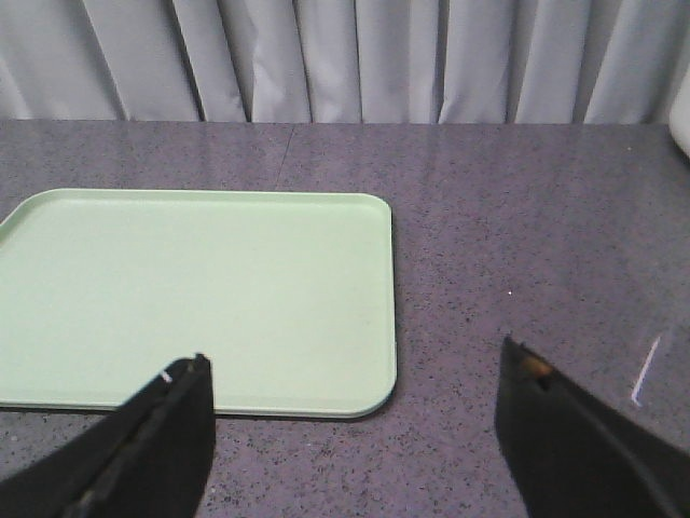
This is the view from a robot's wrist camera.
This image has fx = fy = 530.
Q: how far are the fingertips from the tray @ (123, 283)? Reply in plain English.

About 392 mm straight-line.

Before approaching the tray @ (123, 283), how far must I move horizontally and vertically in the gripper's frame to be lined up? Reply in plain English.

Move 193 mm left and 120 mm down.

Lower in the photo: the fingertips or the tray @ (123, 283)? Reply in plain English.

The fingertips are lower in the photo.

